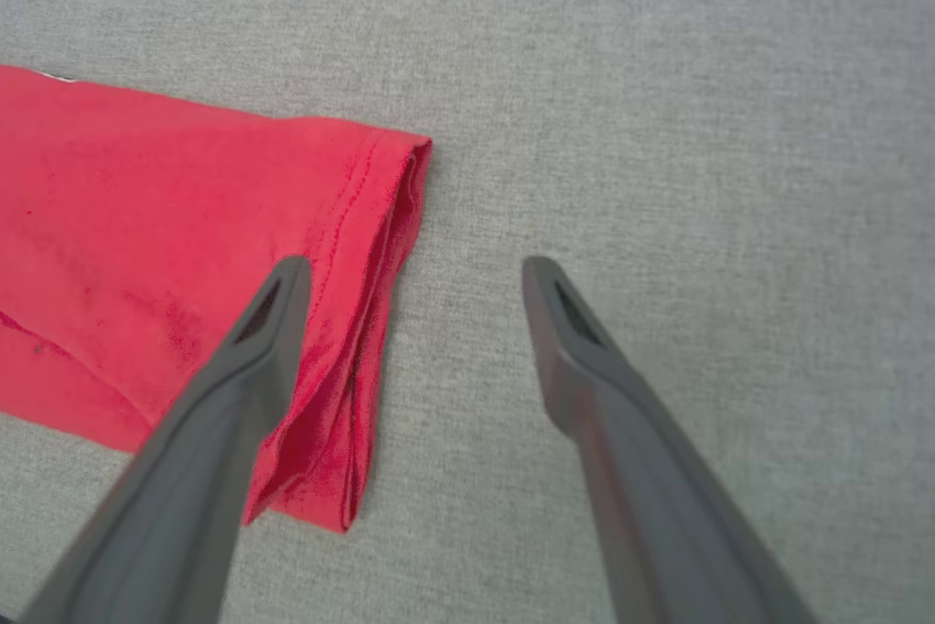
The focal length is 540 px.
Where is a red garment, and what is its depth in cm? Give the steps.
Pixel: (9, 231)
Opposite edges: (8, 413), (72, 82)
Size in the image = sqrt((72 - 8)^2 + (413 - 82)^2) = 337 px
Physical size: about 13.1 cm
Distance = focal length * physical size / size in the image = 540 * 13.1 / 337 = 21.0 cm
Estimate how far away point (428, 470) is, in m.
0.164
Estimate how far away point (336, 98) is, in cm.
19.6
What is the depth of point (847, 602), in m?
0.133
